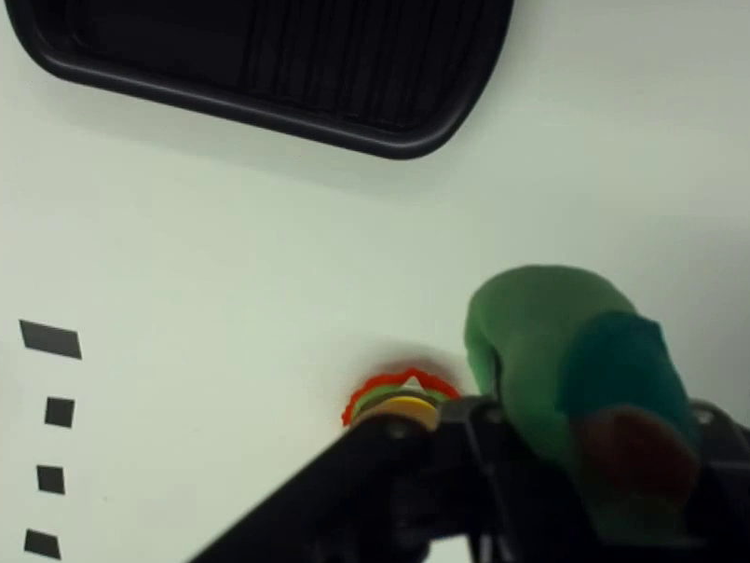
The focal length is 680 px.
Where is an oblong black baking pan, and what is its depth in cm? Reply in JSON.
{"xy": [334, 53], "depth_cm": 36.6}
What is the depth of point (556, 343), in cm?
13.9
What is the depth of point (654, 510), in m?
0.112
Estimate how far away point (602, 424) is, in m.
0.121
